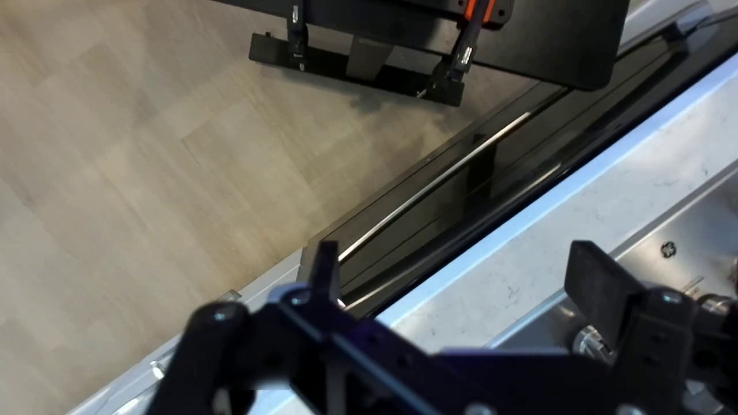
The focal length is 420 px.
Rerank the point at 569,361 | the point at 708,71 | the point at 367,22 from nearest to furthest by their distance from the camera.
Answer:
the point at 569,361 → the point at 708,71 → the point at 367,22

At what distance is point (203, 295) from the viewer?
126.6 centimetres

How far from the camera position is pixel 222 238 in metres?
1.260

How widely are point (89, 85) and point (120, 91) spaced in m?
0.082

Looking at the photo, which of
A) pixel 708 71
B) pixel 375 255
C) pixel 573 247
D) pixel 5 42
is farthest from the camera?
pixel 5 42

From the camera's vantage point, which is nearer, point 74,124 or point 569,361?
point 569,361

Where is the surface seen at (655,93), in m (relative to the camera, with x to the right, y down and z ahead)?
(0.289, -0.119, 0.433)

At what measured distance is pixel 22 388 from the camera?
4.019 feet

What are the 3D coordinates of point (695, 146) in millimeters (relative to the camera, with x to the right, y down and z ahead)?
(301, -58, 395)

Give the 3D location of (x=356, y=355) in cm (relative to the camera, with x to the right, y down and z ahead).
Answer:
(-0.3, 3.0, 8.6)

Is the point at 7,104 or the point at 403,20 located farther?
the point at 7,104

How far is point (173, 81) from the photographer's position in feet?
3.910

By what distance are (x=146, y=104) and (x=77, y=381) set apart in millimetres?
836

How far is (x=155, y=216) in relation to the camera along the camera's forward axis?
1.228 m

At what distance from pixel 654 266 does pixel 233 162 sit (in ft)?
3.595

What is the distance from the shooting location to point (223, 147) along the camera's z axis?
1233 mm

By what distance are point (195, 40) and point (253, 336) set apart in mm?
1277

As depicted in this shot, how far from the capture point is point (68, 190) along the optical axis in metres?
1.190

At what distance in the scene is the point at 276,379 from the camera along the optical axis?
11.6 cm

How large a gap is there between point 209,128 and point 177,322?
58.3cm

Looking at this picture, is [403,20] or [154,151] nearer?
[403,20]

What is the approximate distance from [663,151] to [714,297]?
144 mm

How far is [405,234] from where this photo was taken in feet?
1.907
